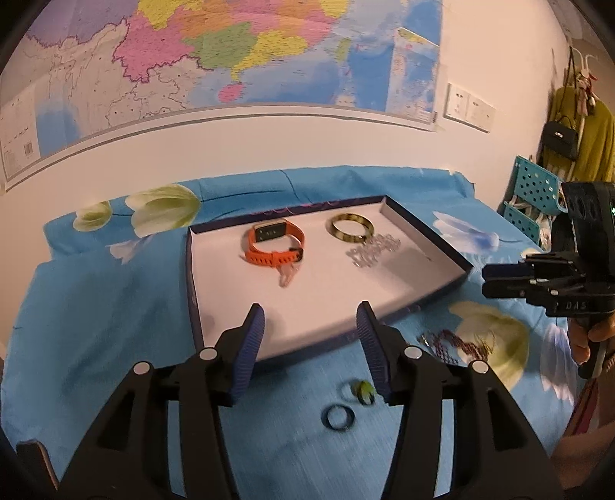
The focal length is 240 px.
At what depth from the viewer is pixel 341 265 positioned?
0.876 ft

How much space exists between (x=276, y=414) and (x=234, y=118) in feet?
1.183

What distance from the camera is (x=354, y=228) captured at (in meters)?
0.332

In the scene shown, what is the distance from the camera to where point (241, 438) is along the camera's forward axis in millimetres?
118

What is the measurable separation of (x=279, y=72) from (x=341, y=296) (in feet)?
1.049

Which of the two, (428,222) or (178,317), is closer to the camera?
(178,317)

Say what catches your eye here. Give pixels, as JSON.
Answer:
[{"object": "dark-rimmed white tray", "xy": [199, 292]}, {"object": "clear bead bracelet", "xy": [371, 250]}, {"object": "teal perforated basket", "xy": [534, 192]}, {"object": "maroon bead bracelet", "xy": [453, 342]}, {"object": "green ring", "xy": [363, 389]}, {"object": "dark ring", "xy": [338, 417]}]

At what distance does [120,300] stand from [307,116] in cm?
36.6

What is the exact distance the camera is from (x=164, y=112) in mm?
250

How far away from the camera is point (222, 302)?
21.0 centimetres

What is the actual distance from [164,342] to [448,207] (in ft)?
1.706

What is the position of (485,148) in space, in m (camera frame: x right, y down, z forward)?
(0.551, -0.310, 0.538)

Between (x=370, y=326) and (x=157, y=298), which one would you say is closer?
(x=370, y=326)

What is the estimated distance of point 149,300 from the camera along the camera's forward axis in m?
0.196

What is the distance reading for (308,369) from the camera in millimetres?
169

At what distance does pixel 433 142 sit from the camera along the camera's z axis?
46.0 cm

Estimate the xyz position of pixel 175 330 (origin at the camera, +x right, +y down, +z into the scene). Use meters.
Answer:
(-0.120, 0.074, 0.178)

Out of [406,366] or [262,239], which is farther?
[262,239]
